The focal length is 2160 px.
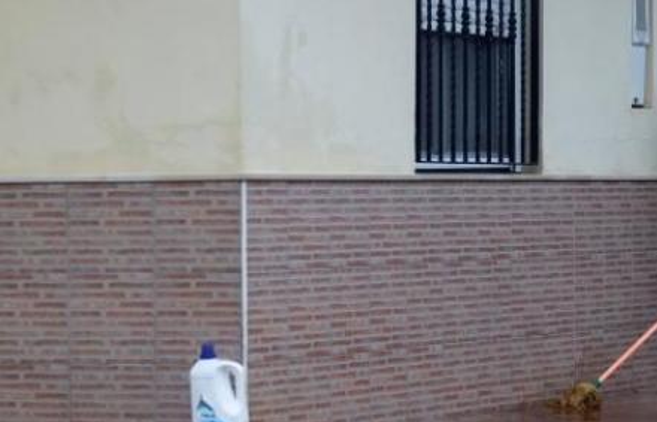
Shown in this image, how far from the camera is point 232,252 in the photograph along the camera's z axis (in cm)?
1194

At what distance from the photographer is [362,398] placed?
41.9 ft

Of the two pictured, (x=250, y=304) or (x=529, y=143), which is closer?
(x=250, y=304)

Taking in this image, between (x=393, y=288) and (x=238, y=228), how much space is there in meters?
1.42

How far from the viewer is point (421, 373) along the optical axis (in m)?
13.2

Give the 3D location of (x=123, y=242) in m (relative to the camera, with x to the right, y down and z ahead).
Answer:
(-1.15, 0.18, 12.14)

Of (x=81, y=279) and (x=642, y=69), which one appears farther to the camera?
(x=642, y=69)

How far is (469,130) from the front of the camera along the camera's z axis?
13.8 metres

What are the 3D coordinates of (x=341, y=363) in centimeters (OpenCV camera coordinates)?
(7, 89, 1261)

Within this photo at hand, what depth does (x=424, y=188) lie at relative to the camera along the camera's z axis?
13139mm

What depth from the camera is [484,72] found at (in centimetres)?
1388

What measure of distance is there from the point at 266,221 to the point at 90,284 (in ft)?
3.48

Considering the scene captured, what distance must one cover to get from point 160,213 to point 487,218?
2.51 m

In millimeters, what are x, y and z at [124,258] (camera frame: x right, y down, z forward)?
(-1139, 267, 12129)

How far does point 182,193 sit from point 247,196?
370 millimetres

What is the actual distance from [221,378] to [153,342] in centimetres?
56

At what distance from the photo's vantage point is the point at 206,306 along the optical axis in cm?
1200

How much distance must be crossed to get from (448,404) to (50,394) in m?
2.60

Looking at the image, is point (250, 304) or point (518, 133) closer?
point (250, 304)

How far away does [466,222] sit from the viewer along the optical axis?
532 inches

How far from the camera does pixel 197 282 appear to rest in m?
12.0
